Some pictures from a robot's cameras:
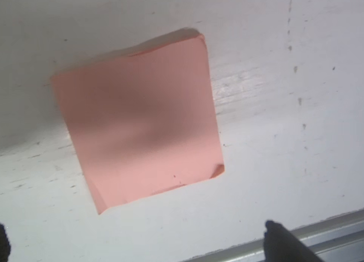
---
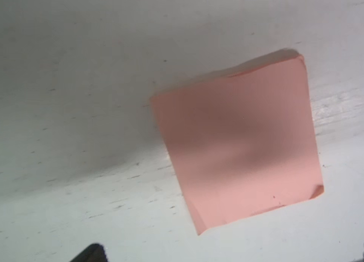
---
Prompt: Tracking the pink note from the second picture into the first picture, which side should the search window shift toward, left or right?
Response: Left

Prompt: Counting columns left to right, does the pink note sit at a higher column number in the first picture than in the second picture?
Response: No

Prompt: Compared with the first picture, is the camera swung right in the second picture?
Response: No

